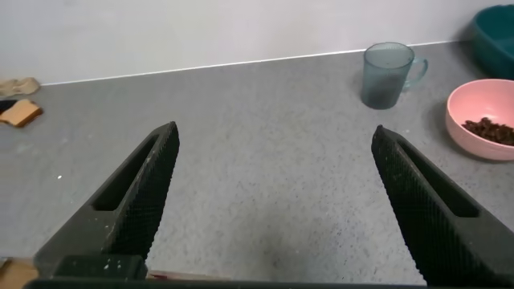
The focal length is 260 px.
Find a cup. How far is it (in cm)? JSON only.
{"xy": [389, 73], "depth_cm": 45.9}
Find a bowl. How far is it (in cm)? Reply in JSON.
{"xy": [479, 112], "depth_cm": 45.8}
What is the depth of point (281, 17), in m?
0.63
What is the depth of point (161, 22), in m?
0.68
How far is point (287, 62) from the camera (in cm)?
70.4
